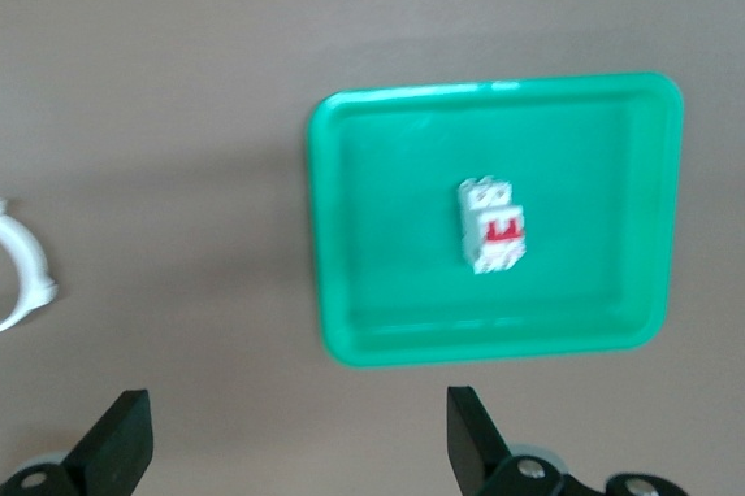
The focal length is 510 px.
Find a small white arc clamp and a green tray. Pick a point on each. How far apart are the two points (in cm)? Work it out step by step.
Small white arc clamp: pixel (38, 288), depth ≈ 47.7 cm
Green tray: pixel (584, 147), depth ≈ 47.1 cm
Difference across the image ≈ 53.5 cm
Depth difference = 47.7 − 47.1 = 0.6 cm
Straight-line distance = √(difference across the image² + depth difference²) = √(53.5² + 0.6²) = 53.5 cm
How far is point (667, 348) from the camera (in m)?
0.518
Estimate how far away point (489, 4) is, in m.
0.444
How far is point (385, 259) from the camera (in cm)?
49.3
